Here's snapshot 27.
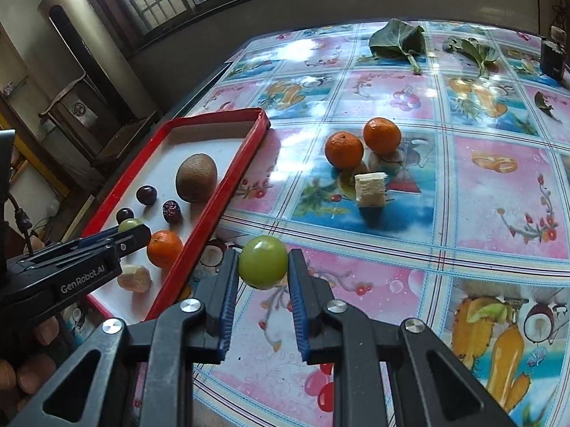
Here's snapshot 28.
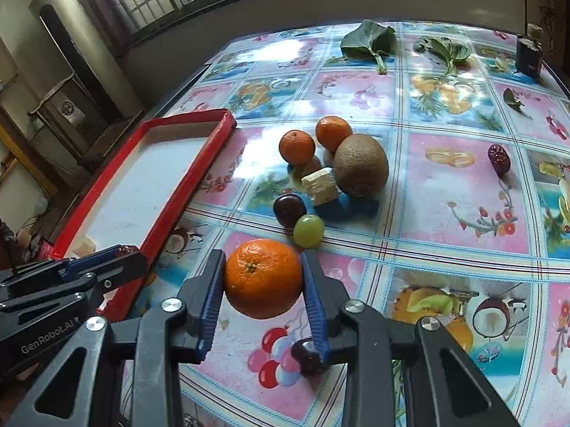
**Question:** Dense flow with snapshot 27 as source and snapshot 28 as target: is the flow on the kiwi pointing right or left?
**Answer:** Right.

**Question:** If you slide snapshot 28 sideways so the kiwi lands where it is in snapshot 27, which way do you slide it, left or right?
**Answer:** Left.

